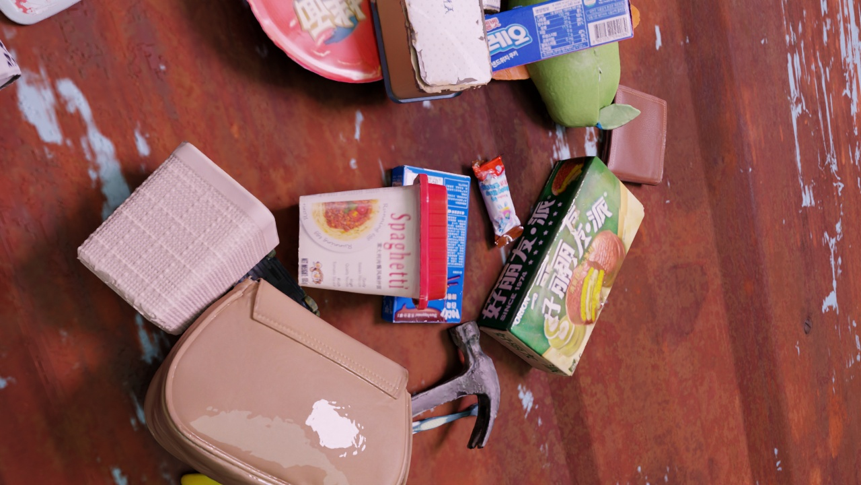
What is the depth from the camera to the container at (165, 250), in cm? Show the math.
Opposite edges: (121, 298), (238, 182)
Real size parallel to the image plane ≈ 12.4 cm
Size in pixels = √((238 - 121)² + (298 - 182)²) = 165 px
Focal length ≈ 620 px
Distance = focal length · real size / size in pixels = 620 · 12.4 / 165 = 46.6 cm
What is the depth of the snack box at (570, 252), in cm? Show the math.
Opposite edges: (612, 171), (519, 357)
Real size parallel to the image plane ≈ 24.6 cm
Size in pixels = √((612 - 519)² + (357 - 171)²) = 208 px
Distance = focal length · real size / size in pixels = 620 · 24.6 / 208 = 73.3 cm
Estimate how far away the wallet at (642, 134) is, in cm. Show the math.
Opposite edges: (641, 91), (630, 182)
Real size parallel to the image plane ≈ 12.2 cm
Size in pixels = √((641 - 630)² + (182 - 91)²) = 92 px
Distance = focal length · real size / size in pixels = 620 · 12.2 / 92 = 82.2 cm
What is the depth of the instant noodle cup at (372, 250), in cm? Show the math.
Opposite edges: (298, 241), (447, 241)
Real size parallel to the image plane ≈ 13.2 cm
Size in pixels = 447 - 298 = 149 px
Distance = focal length · real size / size in pixels = 620 · 13.2 / 149 = 54.9 cm
